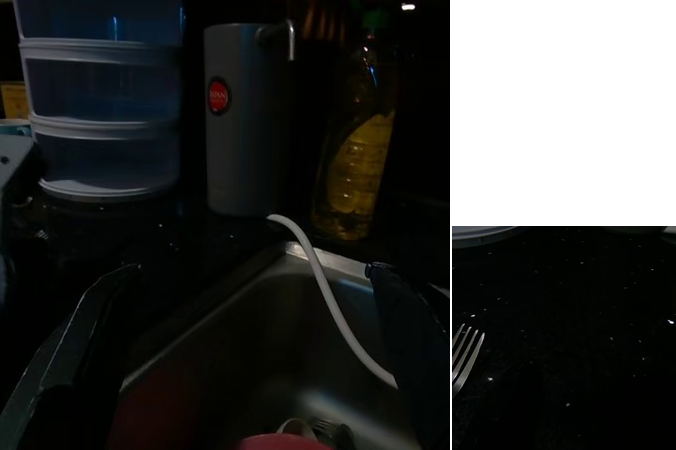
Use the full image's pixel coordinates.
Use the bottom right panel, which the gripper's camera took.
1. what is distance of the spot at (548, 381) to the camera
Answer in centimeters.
~11cm.
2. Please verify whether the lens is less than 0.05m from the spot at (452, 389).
No.
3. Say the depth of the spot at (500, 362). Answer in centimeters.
~13cm.
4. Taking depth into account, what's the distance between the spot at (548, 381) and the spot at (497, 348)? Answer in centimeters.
~5cm.
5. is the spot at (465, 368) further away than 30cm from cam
No.
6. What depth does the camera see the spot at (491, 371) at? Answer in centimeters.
~13cm.
